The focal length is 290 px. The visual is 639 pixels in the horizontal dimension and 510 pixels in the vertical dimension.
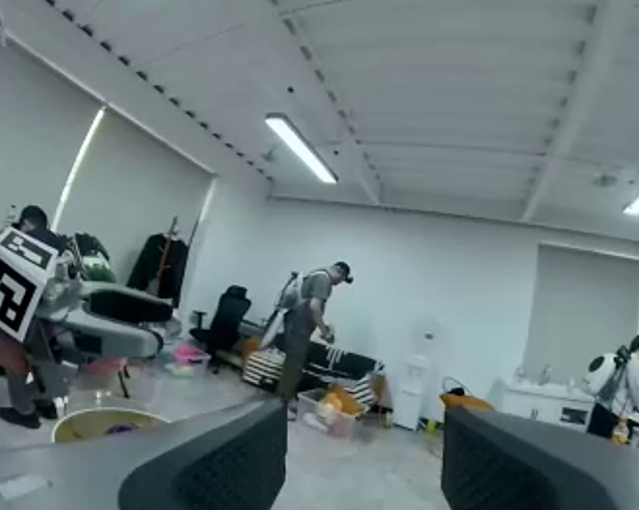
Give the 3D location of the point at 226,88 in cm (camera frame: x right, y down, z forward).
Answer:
(-91.5, -155.7, 254.7)

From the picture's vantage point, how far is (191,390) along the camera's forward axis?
9.073 ft

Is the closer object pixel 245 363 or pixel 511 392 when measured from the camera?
pixel 511 392

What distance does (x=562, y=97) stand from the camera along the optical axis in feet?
4.590

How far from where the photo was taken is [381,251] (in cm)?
376.9

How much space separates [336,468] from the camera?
190.8 cm

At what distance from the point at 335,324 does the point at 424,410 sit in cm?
155.4

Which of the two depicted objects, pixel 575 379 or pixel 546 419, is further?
pixel 575 379

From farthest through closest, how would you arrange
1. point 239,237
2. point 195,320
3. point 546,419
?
point 239,237
point 195,320
point 546,419

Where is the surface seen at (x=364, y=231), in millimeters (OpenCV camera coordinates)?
(604, -323, 3944)

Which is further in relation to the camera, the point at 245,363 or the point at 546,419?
the point at 245,363

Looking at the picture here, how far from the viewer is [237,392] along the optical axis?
3.052 metres

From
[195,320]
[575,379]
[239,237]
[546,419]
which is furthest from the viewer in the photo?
[239,237]

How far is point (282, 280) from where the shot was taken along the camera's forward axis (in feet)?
13.986

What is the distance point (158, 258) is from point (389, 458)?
9.836 feet

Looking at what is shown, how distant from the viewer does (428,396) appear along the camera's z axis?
3062 millimetres

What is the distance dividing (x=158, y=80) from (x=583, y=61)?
3542mm

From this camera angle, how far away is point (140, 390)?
241.9 cm

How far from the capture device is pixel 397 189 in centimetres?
371.3

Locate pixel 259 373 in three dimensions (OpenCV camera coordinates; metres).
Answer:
(-0.753, 1.418, 3.405)

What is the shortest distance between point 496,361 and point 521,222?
5.568 feet

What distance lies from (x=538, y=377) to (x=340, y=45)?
378.5 centimetres

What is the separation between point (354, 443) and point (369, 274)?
80.65 inches
